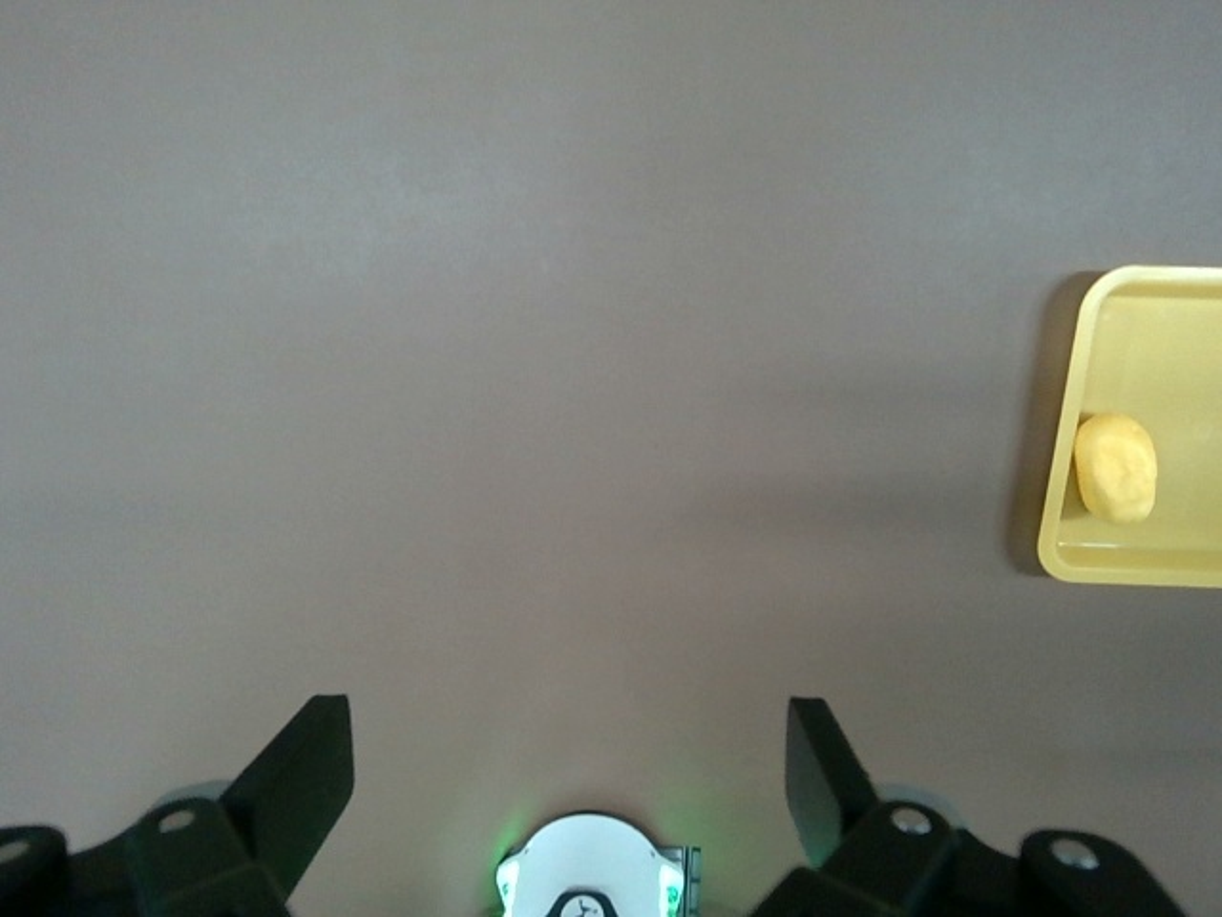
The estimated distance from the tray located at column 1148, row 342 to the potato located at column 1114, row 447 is 89mm.
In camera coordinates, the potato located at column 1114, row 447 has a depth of 604mm.
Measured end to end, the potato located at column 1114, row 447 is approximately 89mm.
